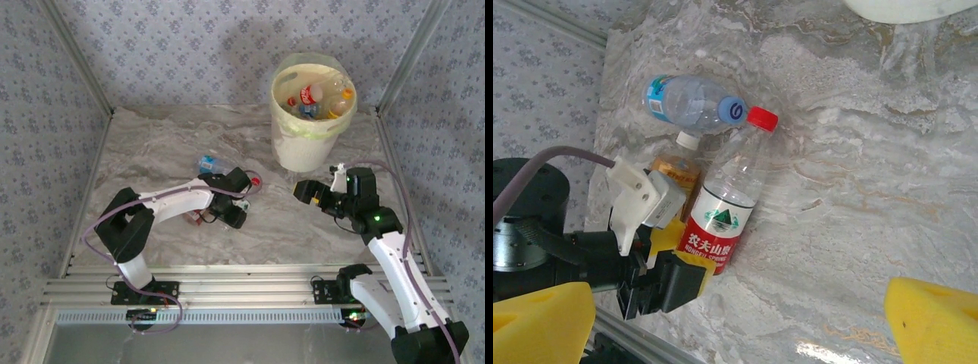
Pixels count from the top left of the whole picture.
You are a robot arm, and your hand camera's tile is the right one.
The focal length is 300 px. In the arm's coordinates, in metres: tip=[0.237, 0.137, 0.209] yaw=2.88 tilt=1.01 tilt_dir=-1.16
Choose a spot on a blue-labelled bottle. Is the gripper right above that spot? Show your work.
Blue-labelled bottle: at (690, 102)
Going straight down, the gripper lands at: (917, 274)
Offset right in the picture ≈ -0.209 m
Offset up in the picture ≈ 0.214 m
Picture right, in the arm's axes = (cos(yaw), sin(yaw)) = (cos(2.88), sin(2.88)) = (-0.966, 0.259)
Picture up, in the arm's axes = (-sin(yaw), cos(yaw)) = (-0.259, -0.966)
Move = offset right · picture right + offset up · picture up = -0.209 · (-0.966, 0.259) + 0.214 · (-0.259, -0.966) = (0.146, -0.261) m
Target = tip + move = (0.237, 0.137) + (0.146, -0.261) = (0.383, -0.124) m
Distance to move = √(0.146² + (-0.261)²) = 0.299 m
Lined up (within 0.02 m)? 0.299 ≥ 0.02, so no
